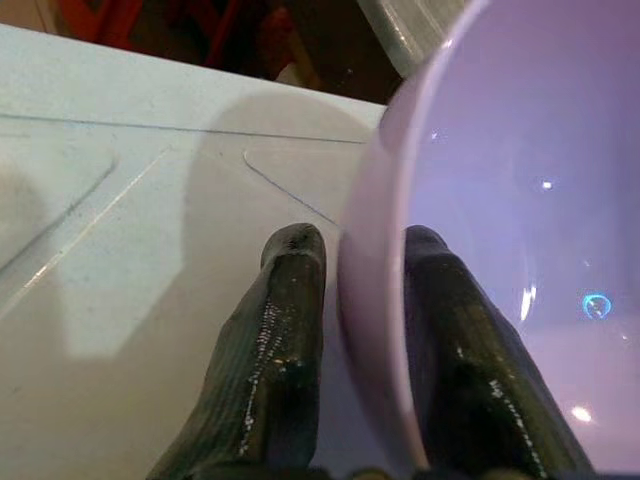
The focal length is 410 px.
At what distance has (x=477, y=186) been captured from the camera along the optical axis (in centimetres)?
13.0

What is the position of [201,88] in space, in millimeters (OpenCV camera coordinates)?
(-39, -48, 134)

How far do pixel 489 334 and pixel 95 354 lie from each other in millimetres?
73

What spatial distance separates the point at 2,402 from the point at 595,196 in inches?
6.84

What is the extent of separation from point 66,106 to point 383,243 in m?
0.088

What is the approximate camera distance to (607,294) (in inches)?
5.82

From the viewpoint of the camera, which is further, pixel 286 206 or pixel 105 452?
pixel 286 206

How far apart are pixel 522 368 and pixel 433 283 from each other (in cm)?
1.8

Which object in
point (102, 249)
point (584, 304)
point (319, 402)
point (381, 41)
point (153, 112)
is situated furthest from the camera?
point (381, 41)

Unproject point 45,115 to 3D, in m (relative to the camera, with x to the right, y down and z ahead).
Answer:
(-0.066, -0.028, 0.097)

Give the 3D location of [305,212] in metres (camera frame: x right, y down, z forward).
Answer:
(-0.005, -0.007, 0.141)

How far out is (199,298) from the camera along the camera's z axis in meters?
0.095

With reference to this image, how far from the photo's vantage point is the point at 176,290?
9.4 centimetres

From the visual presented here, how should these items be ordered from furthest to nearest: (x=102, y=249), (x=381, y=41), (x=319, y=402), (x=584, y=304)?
(x=381, y=41) > (x=584, y=304) > (x=102, y=249) > (x=319, y=402)

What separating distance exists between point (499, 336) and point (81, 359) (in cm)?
7.6

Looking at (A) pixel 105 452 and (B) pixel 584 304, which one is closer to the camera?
(A) pixel 105 452

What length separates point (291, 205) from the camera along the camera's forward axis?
0.449 ft

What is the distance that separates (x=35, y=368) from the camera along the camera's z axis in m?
0.073

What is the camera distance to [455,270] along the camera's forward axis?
0.069m

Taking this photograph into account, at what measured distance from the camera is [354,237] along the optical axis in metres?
0.083

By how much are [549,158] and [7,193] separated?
0.152m

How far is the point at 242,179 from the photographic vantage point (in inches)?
4.94

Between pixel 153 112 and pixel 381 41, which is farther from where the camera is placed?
pixel 381 41
